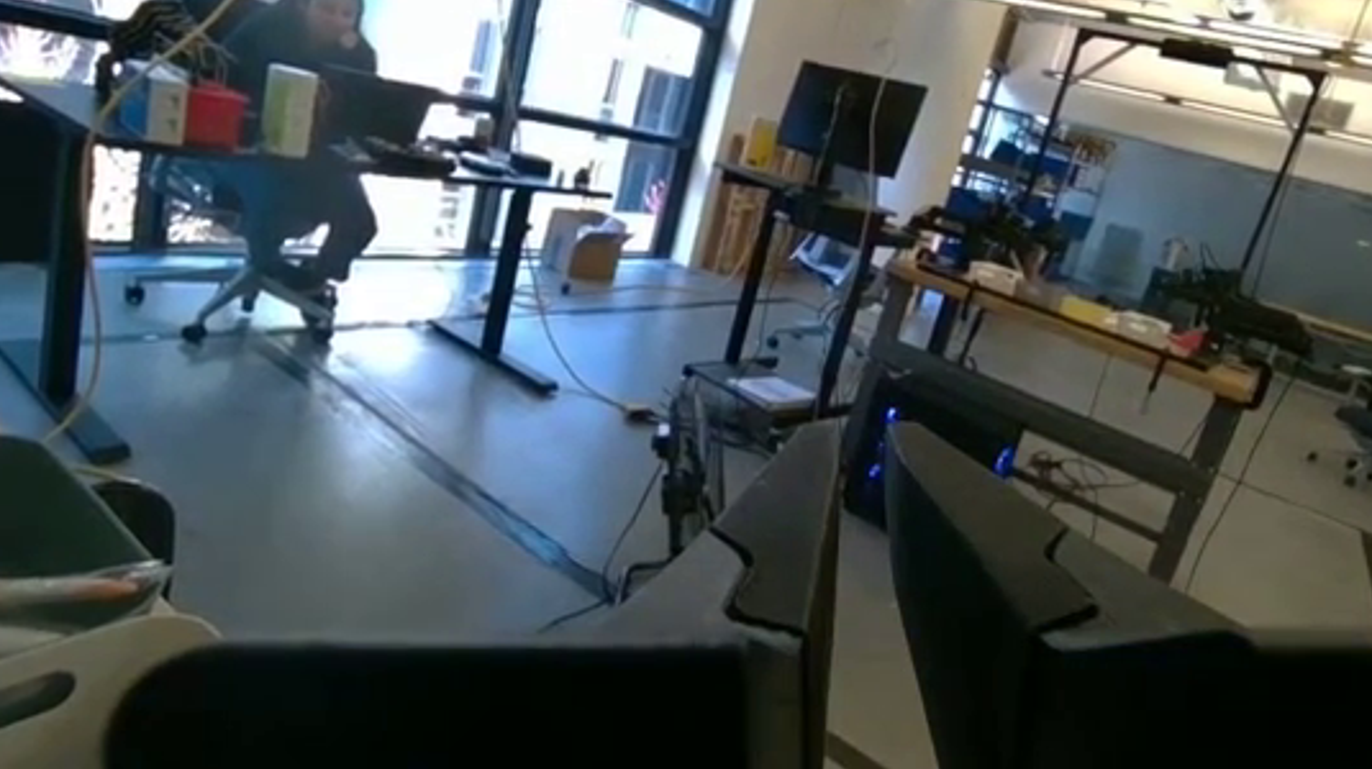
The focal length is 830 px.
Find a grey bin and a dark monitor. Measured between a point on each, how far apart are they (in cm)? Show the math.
Grey bin: at (39, 529), depth ≈ 44.1 cm
Dark monitor: at (847, 119), depth ≈ 312.1 cm
Difference in the image plane ≈ 103.2 cm
Depth difference = 312.1 - 44.1 = 268.0 cm
Distance = √(difference in the image plane² + depth difference²) = √(103.2² + 268.0²) = 287.2 cm
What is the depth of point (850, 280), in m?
3.34
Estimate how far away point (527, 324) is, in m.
3.76
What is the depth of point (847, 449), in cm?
298.3
